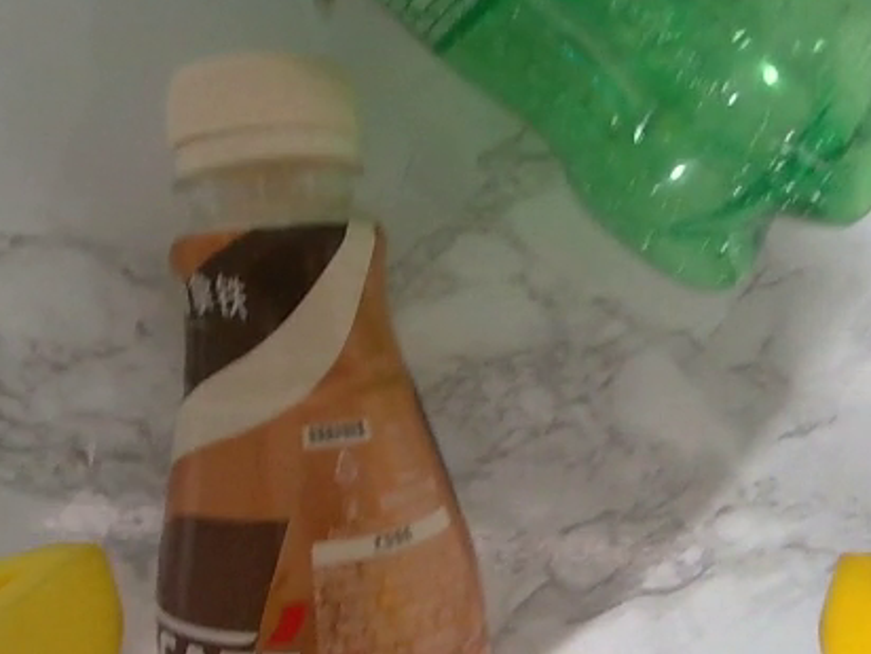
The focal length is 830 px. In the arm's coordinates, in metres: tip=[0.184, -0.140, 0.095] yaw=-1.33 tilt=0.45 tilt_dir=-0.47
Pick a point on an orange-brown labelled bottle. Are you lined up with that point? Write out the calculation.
Orange-brown labelled bottle: pixel (326, 638)
Where the gripper would land: (396, 472)
Error right in the image: about -0.014 m
Error up in the image: about -0.022 m
Image right, in the arm's axes = (cos(yaw), sin(yaw)) = (cos(-1.33), sin(-1.33)) = (0.238, -0.971)
Image up, in the arm's axes = (-sin(yaw), cos(yaw)) = (0.971, 0.238)
Move = error right * image right + error up * image up = -0.014 * (0.238, -0.971) + (-0.022) * (0.971, 0.238) = (-0.025, 0.008) m
Target = tip + move = (0.184, -0.140) + (-0.025, 0.008) = (0.159, -0.132) m
Length of the move = sqrt((-0.025)^2 + 0.008^2) = 0.026 m
Lined up (within 0.02 m)? 0.026 >= 0.02, so no
